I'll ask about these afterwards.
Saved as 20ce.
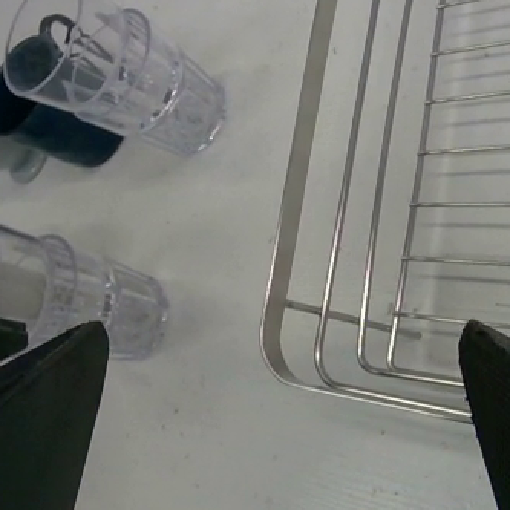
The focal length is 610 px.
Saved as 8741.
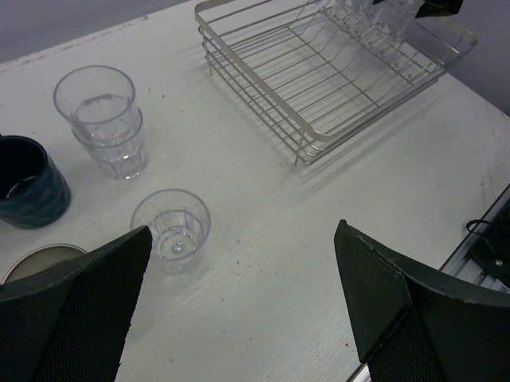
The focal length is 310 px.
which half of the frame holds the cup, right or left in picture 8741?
left
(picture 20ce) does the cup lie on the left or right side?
left
